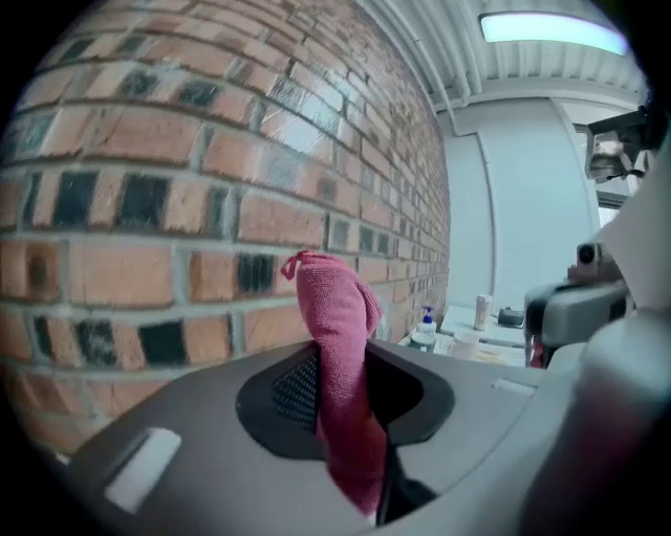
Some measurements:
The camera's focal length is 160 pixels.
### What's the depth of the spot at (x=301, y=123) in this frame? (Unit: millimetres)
169 mm

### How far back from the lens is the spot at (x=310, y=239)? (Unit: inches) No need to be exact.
8 in

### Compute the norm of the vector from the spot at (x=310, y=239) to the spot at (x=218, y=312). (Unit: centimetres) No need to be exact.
14 cm

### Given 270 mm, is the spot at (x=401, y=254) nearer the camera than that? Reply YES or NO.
NO

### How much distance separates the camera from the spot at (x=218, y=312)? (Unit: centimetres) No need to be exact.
13 cm

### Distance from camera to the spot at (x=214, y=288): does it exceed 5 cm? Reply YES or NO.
YES

